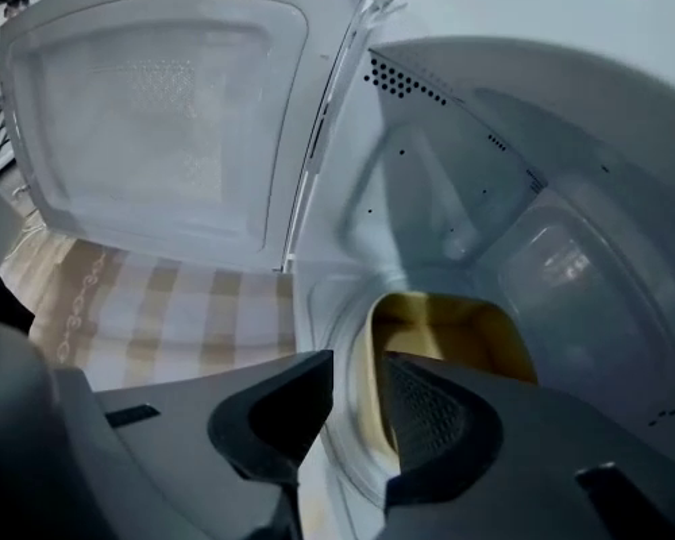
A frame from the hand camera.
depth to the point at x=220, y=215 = 166 millimetres
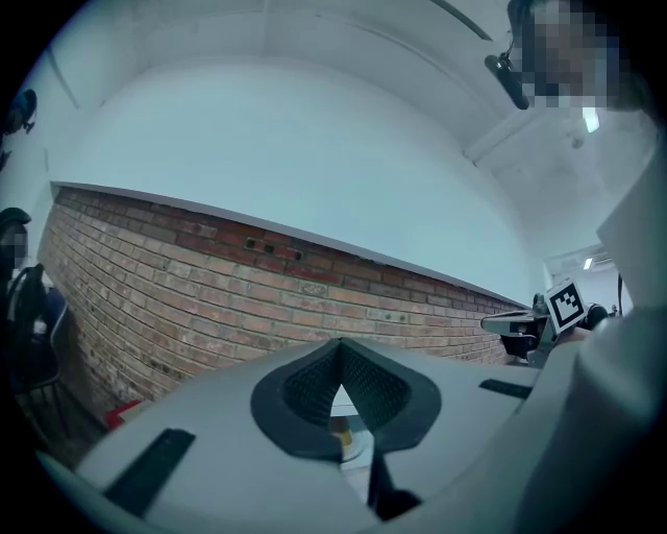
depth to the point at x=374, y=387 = 71 millimetres
